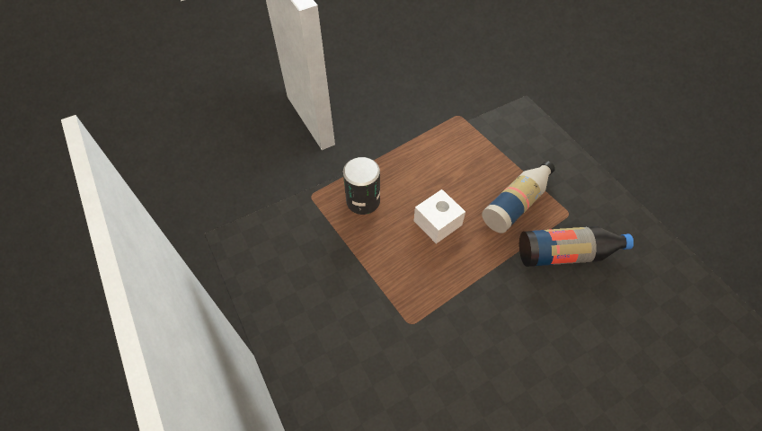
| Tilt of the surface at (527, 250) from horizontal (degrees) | 89 |
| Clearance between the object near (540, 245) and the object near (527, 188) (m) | 0.026 |
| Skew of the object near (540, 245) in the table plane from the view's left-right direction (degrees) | 4 |
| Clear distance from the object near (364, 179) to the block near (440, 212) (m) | 0.083 |
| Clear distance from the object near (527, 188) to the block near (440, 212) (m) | 0.040 |
